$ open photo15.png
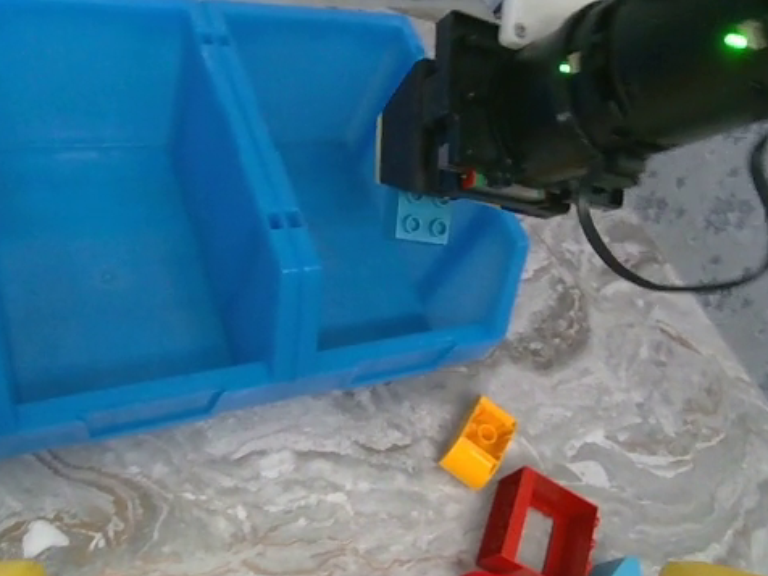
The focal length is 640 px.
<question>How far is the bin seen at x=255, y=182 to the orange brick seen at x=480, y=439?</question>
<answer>215 millimeters</answer>
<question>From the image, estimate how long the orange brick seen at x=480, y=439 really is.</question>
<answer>57 millimeters</answer>
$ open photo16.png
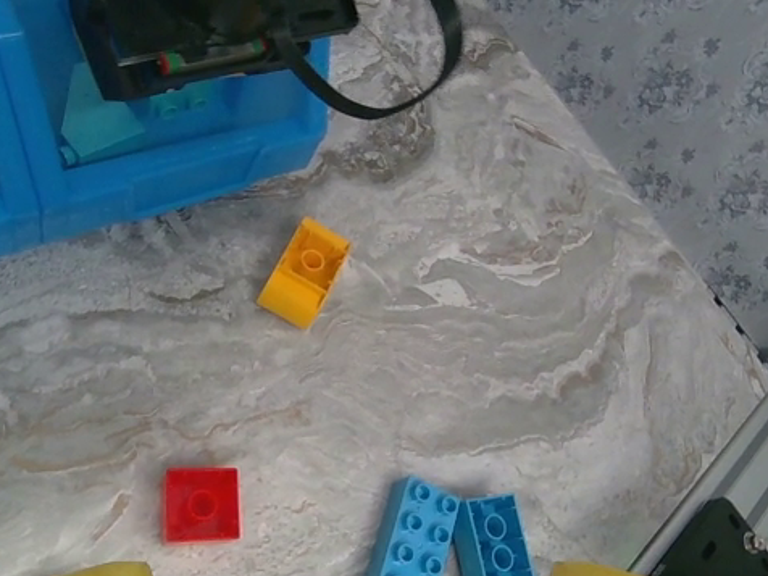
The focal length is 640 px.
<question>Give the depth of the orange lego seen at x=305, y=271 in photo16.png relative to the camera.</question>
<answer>344 millimeters</answer>
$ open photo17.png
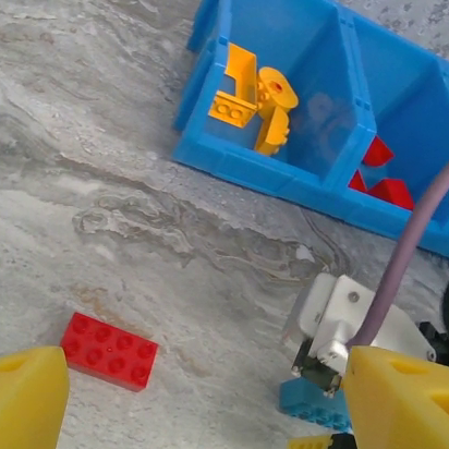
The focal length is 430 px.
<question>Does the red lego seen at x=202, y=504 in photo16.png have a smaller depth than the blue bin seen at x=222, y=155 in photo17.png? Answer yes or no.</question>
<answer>yes</answer>
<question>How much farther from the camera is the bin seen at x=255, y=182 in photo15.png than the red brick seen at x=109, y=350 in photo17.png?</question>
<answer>51 millimeters</answer>
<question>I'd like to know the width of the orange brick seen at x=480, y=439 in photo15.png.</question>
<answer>31 millimeters</answer>
